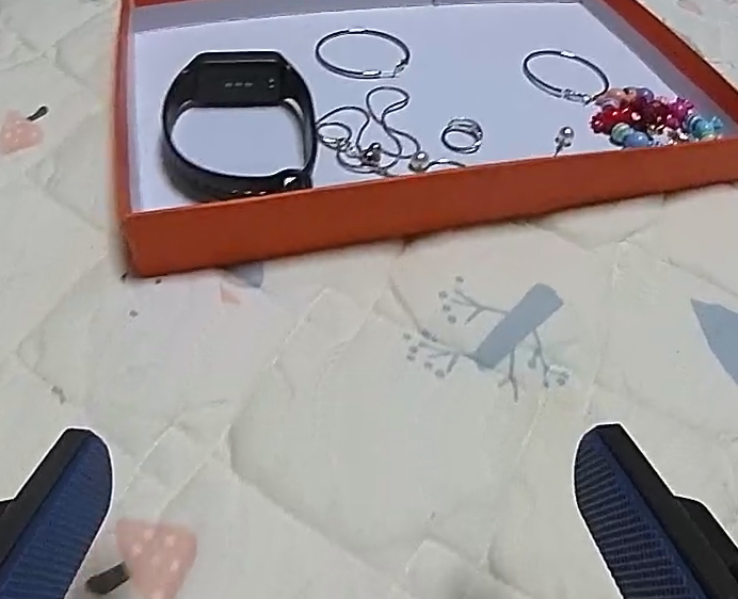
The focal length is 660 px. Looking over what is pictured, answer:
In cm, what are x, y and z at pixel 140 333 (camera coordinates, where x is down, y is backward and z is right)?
(1.3, -23.3, -8.4)

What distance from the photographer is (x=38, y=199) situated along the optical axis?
0.892ft

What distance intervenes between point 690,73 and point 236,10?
0.966 ft

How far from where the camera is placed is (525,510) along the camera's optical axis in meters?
0.202

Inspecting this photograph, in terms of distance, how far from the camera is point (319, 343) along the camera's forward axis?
9.46 inches

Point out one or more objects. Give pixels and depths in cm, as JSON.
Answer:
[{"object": "orange tray", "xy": [445, 193], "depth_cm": 26.5}, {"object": "quilted bed", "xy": [338, 363], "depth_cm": 23.5}]

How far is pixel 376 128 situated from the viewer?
1.072 ft

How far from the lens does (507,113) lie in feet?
1.135

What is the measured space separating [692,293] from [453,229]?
0.114 metres

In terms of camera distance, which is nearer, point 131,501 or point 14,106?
point 131,501

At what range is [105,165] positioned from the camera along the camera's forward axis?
0.293 m

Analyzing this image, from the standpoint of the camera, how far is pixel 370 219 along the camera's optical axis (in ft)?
0.866

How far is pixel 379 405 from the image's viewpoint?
0.225 m

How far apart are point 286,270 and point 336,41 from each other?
0.187 metres

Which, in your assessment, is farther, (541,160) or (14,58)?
(14,58)

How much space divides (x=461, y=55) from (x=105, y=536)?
33.0cm

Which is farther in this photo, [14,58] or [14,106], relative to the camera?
[14,58]

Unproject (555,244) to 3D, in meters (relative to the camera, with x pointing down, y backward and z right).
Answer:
(-0.024, -0.285, 0.083)
